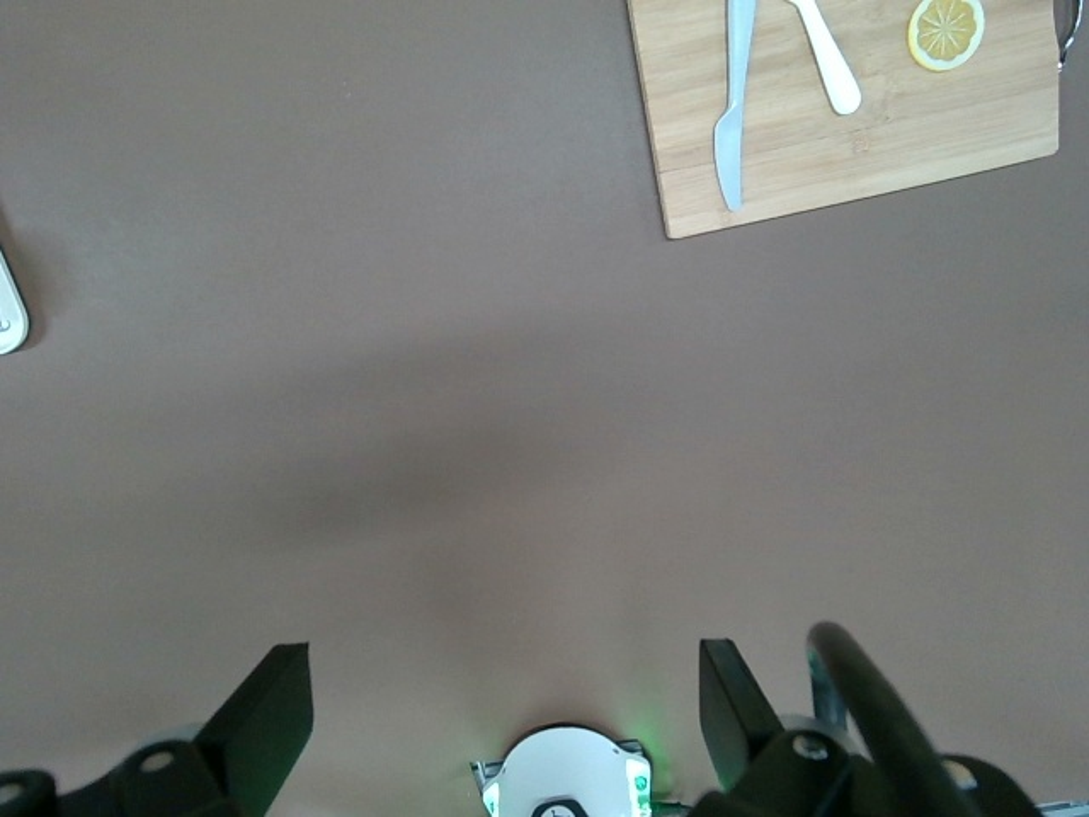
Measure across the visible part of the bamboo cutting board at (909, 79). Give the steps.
Real span ≈ 32.6 cm
Edge pixels: (648, 120), (1057, 56)
Apparent span = √((1057 - 648)² + (120 - 56)²) = 414 px
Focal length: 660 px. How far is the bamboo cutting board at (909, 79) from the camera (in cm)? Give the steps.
Distance from the camera = focal length · real span / apparent span = 660 · 32.6 / 414 = 52.0 cm
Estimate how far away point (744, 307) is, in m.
0.582
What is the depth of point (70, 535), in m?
0.643
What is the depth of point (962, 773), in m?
0.093
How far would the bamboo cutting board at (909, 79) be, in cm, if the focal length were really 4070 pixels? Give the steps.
Distance from the camera = focal length · real span / apparent span = 4070 · 32.6 / 414 = 320.5 cm
